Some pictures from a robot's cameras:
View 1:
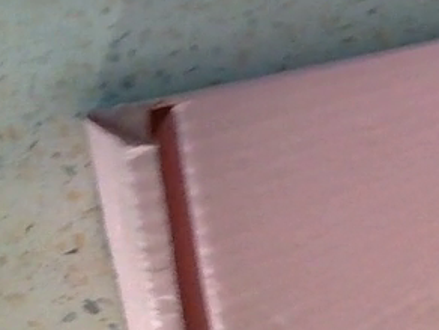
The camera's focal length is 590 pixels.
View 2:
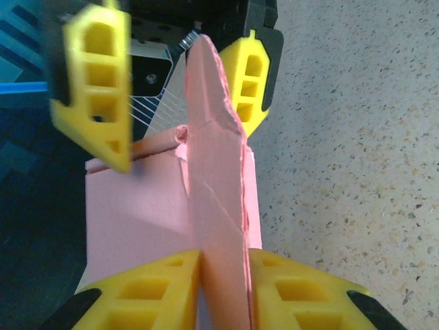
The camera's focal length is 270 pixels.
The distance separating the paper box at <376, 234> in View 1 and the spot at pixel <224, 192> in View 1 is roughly 45 mm.
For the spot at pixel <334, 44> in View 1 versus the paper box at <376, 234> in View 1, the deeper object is the spot at pixel <334, 44> in View 1.
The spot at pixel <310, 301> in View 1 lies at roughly 133 mm from the camera.
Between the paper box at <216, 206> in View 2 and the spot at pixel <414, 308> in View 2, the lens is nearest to the paper box at <216, 206> in View 2.
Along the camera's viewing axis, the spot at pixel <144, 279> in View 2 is 70 mm out.
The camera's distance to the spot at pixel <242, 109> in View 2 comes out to 141 mm.
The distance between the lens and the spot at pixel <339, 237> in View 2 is 149 mm.
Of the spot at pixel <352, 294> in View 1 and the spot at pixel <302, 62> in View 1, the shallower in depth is the spot at pixel <352, 294> in View 1.
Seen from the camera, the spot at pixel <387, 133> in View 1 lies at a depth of 140 mm.
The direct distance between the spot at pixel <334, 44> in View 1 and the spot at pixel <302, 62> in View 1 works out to 14 mm.
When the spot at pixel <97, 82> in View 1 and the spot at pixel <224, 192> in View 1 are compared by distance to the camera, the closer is the spot at pixel <224, 192> in View 1.
